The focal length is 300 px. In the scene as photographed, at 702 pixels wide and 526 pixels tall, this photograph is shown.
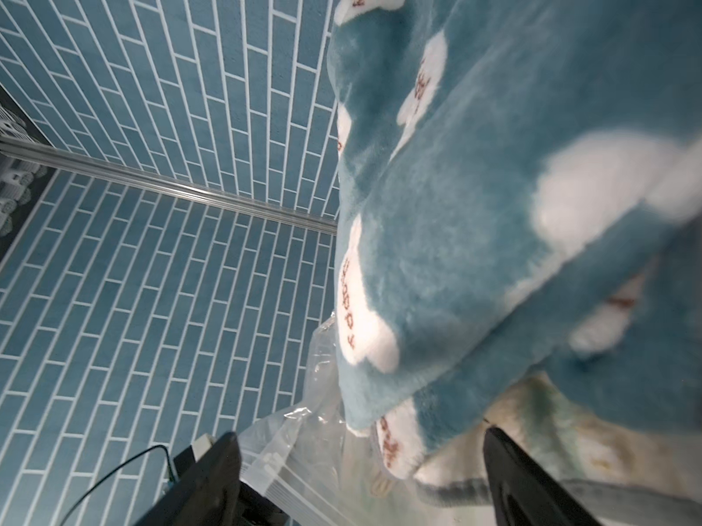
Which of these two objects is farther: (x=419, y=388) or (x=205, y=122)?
(x=205, y=122)

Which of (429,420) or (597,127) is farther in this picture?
(429,420)

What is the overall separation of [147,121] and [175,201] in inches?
8.76

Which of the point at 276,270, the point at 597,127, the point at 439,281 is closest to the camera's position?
the point at 597,127

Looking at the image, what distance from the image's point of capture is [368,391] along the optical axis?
0.132 meters

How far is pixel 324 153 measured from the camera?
69.3cm

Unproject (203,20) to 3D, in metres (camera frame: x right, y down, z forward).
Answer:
(-0.227, -0.349, 0.470)

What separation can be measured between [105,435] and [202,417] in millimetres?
184

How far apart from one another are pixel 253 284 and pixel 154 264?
0.247 metres

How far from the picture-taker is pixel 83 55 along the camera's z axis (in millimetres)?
539

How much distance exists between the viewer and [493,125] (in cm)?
6.9

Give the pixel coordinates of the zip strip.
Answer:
(274, 465)

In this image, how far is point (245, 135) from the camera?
0.668 metres

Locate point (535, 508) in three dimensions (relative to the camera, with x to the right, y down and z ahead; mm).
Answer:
(42, 52, 66)

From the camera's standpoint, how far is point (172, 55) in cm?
52.3

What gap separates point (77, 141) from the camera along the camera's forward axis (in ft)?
2.413

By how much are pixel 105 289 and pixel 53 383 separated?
0.203 metres

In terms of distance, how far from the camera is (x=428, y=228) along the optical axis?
87 mm
